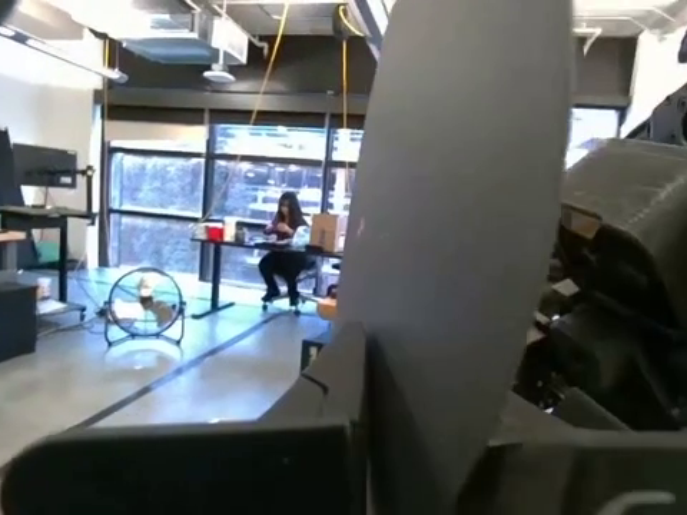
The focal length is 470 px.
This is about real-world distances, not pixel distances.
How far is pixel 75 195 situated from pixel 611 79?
5253mm

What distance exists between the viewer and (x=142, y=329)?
3.799m

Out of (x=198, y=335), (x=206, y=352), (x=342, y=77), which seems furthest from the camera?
(x=342, y=77)

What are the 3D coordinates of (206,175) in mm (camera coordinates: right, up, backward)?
(-1572, 944, -5341)

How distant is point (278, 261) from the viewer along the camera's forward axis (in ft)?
15.342

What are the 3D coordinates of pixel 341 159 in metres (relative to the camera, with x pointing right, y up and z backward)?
(-0.025, 1.069, -5.079)

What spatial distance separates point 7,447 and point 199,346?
1620mm

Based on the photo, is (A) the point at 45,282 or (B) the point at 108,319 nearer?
(B) the point at 108,319

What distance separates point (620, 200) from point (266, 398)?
299.2 centimetres

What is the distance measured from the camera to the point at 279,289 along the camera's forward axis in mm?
4886

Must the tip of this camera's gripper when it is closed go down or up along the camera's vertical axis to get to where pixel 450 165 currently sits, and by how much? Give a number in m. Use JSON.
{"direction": "up", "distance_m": 0.035}

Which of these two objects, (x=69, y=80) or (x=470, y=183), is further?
(x=69, y=80)

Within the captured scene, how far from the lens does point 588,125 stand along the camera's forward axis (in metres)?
4.519

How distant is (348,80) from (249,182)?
1.562m

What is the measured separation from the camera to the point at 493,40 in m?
0.069

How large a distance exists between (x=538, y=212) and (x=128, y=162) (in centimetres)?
615.1

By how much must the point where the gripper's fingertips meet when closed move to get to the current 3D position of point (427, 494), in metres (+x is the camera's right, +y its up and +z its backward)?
(0.002, -0.016, 0.039)

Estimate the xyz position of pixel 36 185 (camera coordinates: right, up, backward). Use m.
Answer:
(-2.587, 0.608, -3.891)

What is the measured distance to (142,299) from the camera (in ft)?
12.546

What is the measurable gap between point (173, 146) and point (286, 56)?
167.0cm

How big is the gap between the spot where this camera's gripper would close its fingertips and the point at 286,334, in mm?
4220

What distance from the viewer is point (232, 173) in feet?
17.432

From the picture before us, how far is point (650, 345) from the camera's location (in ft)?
0.456

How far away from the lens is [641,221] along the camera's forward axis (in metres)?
0.114

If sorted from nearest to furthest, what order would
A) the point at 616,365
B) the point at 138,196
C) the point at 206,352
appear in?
the point at 616,365 → the point at 206,352 → the point at 138,196

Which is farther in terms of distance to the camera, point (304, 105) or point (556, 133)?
point (304, 105)

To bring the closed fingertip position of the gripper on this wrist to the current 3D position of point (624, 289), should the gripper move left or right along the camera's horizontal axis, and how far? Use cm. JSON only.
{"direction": "right", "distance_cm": 7.3}
